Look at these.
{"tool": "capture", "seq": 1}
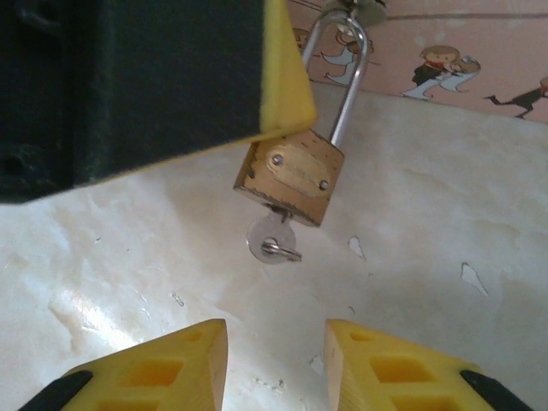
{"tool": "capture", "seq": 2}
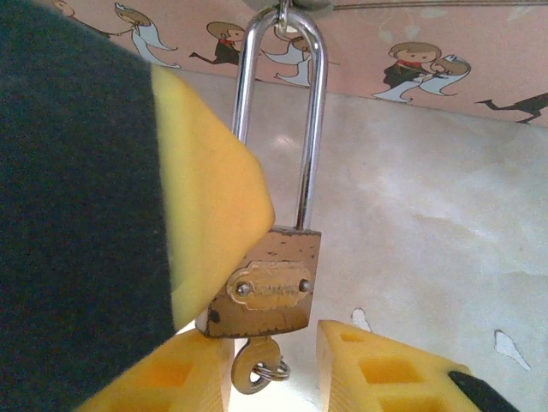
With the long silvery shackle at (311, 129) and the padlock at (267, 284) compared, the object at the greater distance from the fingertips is the long silvery shackle.
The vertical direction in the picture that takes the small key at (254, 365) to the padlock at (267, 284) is up.
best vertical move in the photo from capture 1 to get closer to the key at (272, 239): up
